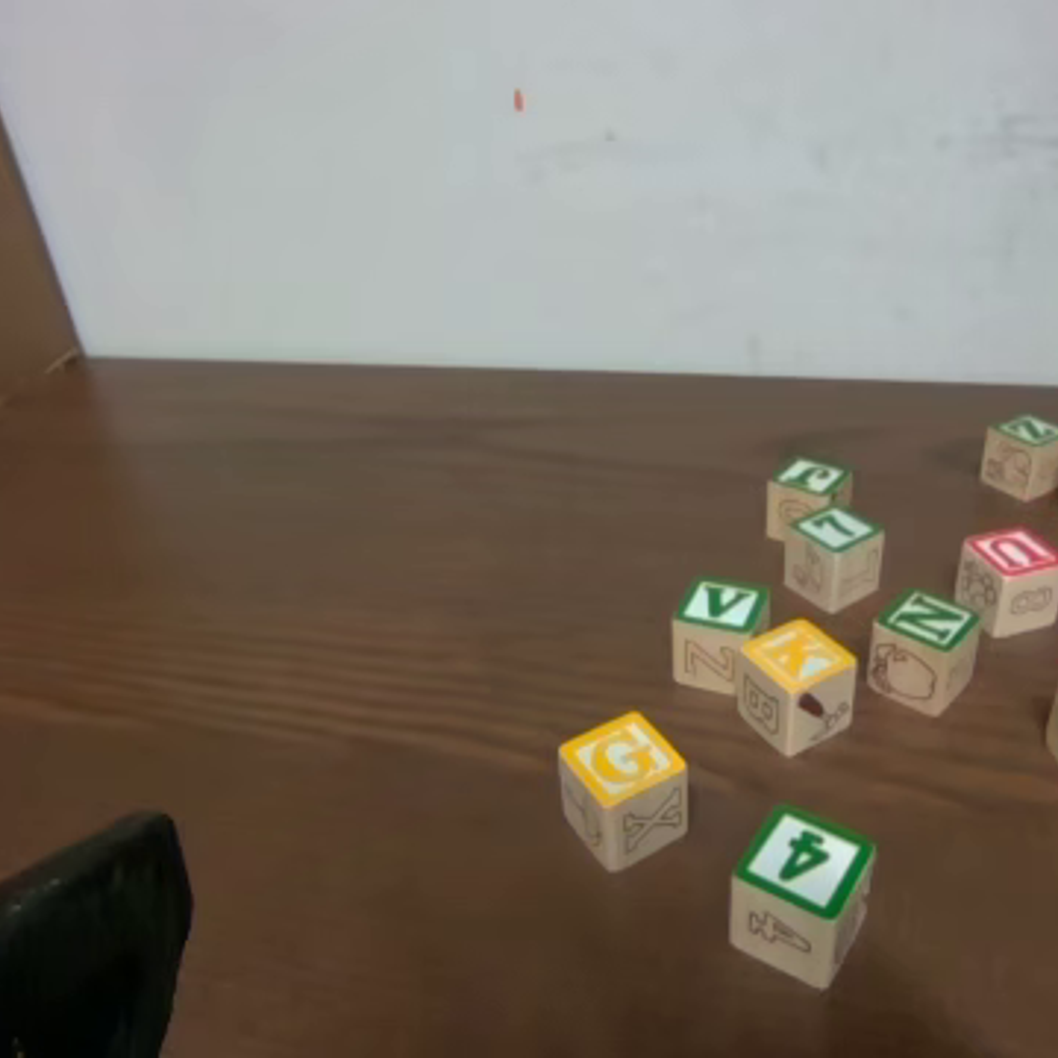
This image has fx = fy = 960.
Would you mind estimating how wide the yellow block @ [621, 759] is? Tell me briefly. Something like 2.8 centimetres.
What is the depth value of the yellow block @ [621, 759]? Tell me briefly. I'd say 29.0 centimetres.
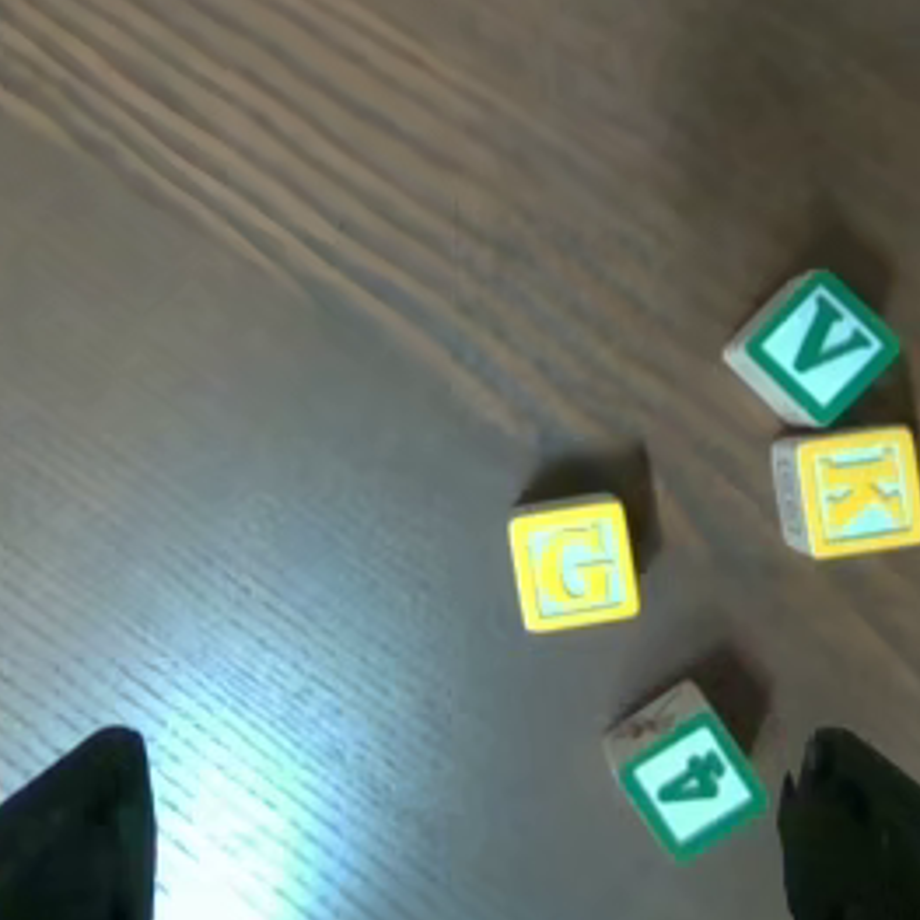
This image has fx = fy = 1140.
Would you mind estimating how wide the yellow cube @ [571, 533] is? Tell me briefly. Something like 3.1 centimetres.
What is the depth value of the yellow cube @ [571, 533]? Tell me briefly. I'd say 29.3 centimetres.
